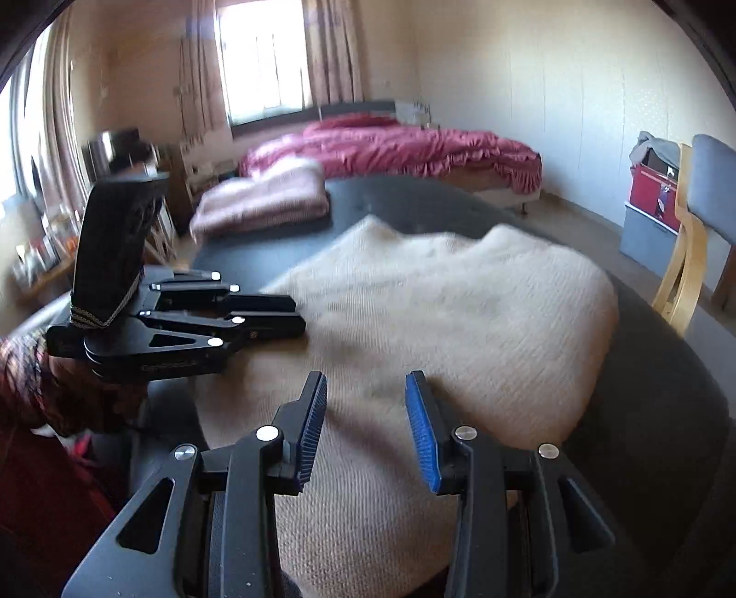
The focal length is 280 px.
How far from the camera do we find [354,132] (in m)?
1.49

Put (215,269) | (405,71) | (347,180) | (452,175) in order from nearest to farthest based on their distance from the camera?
(215,269), (347,180), (452,175), (405,71)

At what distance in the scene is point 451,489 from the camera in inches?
2.49

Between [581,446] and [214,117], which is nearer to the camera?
[581,446]

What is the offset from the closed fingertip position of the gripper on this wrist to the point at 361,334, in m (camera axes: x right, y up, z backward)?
(-0.002, 0.019, -0.040)

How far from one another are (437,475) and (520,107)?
2.86 metres

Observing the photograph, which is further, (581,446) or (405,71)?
(405,71)

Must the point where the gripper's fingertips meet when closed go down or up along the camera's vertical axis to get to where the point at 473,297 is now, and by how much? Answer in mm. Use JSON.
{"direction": "up", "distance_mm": 42}

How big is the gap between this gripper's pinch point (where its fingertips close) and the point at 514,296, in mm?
107

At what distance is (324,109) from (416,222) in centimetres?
263.0

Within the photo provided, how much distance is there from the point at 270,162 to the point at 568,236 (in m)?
1.84

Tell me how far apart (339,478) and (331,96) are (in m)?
3.07

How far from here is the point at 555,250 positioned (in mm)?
176

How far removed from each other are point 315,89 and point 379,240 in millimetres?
2843

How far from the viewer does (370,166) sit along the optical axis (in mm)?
997

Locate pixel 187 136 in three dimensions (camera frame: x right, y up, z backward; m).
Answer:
(-1.574, 1.517, -1.841)

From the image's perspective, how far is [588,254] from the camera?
49.30 inches

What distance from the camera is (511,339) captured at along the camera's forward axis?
139 mm

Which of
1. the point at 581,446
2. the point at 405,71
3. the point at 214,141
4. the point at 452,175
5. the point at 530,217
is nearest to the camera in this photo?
the point at 581,446

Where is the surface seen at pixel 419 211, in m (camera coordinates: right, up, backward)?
(0.092, 0.154, -0.439)

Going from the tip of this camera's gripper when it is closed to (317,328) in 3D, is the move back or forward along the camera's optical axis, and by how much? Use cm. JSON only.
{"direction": "forward", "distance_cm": 4.5}

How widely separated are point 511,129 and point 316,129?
1798mm

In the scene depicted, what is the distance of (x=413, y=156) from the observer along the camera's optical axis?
105.9 centimetres

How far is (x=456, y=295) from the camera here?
0.18m

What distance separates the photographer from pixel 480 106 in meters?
2.14

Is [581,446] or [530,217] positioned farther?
[530,217]

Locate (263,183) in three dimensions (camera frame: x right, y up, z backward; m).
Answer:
(-0.194, 0.238, -0.490)
